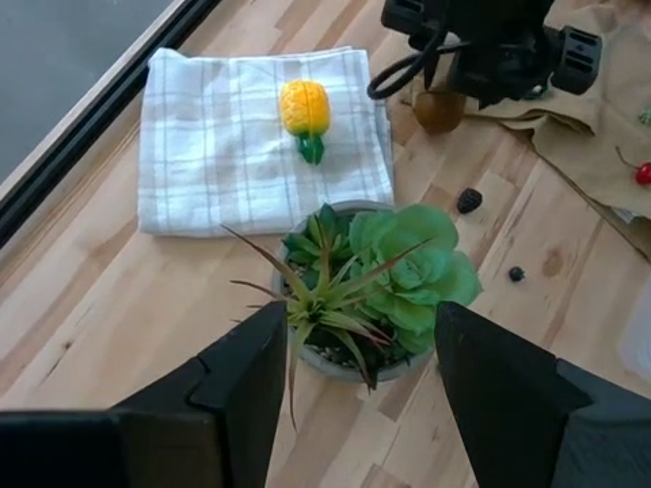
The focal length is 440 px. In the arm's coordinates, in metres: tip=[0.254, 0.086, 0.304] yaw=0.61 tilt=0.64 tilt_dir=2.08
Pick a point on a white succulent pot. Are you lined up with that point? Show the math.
White succulent pot: pixel (343, 373)
Going straight down, the gripper lands at: (326, 359)
Offset right in the picture ≈ 0.012 m
Offset up in the picture ≈ -0.009 m
Picture right, in the arm's axes = (cos(yaw), sin(yaw)) = (cos(0.61), sin(0.61)) = (0.820, 0.573)
Picture up, in the arm's axes = (-sin(yaw), cos(yaw)) = (-0.573, 0.820)
Move = offset right × picture right + offset up × picture up = 0.012 × (0.820, 0.573) + (-0.009) × (-0.573, 0.820) = (0.015, -0.001) m
Target = tip + move = (0.254, 0.086) + (0.015, -0.001) = (0.269, 0.085) m
Length of the move = √(0.015² + (-0.001)²) = 0.015 m
Lined up (within 0.02 m)? 0.015 < 0.02, so yes
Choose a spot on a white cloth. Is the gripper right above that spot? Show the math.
White cloth: pixel (228, 176)
Going straight down, the gripper lands at: (326, 359)
Offset right in the picture ≈ -0.091 m
Offset up in the picture ≈ 0.180 m
Picture right, in the arm's axes = (cos(yaw), sin(yaw)) = (cos(0.61), sin(0.61)) = (0.820, 0.573)
Picture up, in the arm's axes = (-sin(yaw), cos(yaw)) = (-0.573, 0.820)
Move = offset right × picture right + offset up × picture up = -0.091 × (0.820, 0.573) + 0.180 × (-0.573, 0.820) = (-0.178, 0.095) m
Target = tip + move = (0.254, 0.086) + (-0.178, 0.095) = (0.076, 0.181) m
Length of the move = √((-0.178)² + 0.095²) = 0.202 m
Lined up (within 0.02 m)? 0.202 ≥ 0.02, so no
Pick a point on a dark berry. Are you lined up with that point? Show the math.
Dark berry: pixel (469, 201)
Going straight down, the gripper lands at: (326, 359)
Offset right in the picture ≈ 0.154 m
Offset up in the picture ≈ 0.163 m
Picture right, in the arm's axes = (cos(yaw), sin(yaw)) = (cos(0.61), sin(0.61)) = (0.820, 0.573)
Picture up, in the arm's axes = (-sin(yaw), cos(yaw)) = (-0.573, 0.820)
Move = offset right × picture right + offset up × picture up = 0.154 × (0.820, 0.573) + 0.163 × (-0.573, 0.820) = (0.033, 0.222) m
Target = tip + move = (0.254, 0.086) + (0.033, 0.222) = (0.287, 0.308) m
Length of the move = √(0.033² + 0.222²) = 0.224 m
Lined up (within 0.02 m)? 0.224 ≥ 0.02, so no
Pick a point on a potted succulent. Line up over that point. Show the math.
Potted succulent: pixel (370, 265)
Going straight down, the gripper lands at: (326, 359)
Offset right in the picture ≈ 0.027 m
Offset up in the picture ≈ 0.058 m
Picture right, in the arm's axes = (cos(yaw), sin(yaw)) = (cos(0.61), sin(0.61)) = (0.820, 0.573)
Picture up, in the arm's axes = (-sin(yaw), cos(yaw)) = (-0.573, 0.820)
Move = offset right × picture right + offset up × picture up = 0.027 × (0.820, 0.573) + 0.058 × (-0.573, 0.820) = (-0.011, 0.063) m
Target = tip + move = (0.254, 0.086) + (-0.011, 0.063) = (0.243, 0.149) m
Length of the move = √((-0.011)² + 0.063²) = 0.064 m
Lined up already (within 0.02 m)? 0.064 ≥ 0.02, so no
